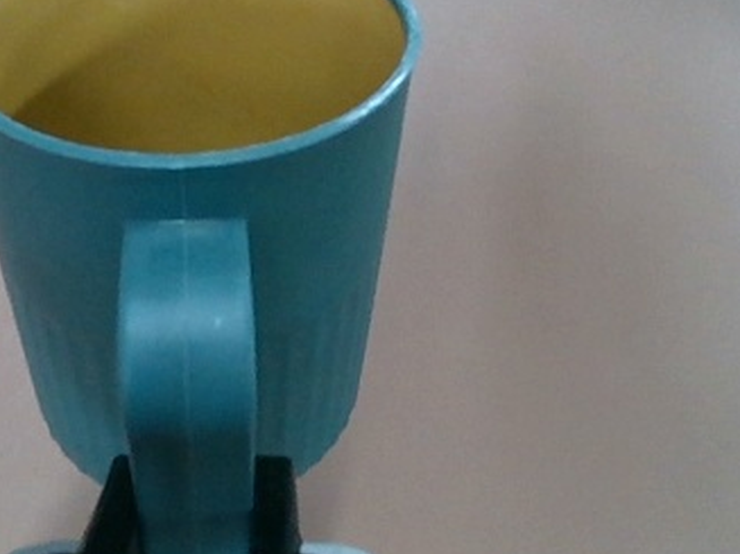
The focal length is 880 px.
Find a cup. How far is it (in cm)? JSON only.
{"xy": [182, 93], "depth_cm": 19.0}
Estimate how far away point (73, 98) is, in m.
0.179
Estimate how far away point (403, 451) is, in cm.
34.1
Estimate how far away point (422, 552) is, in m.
0.311
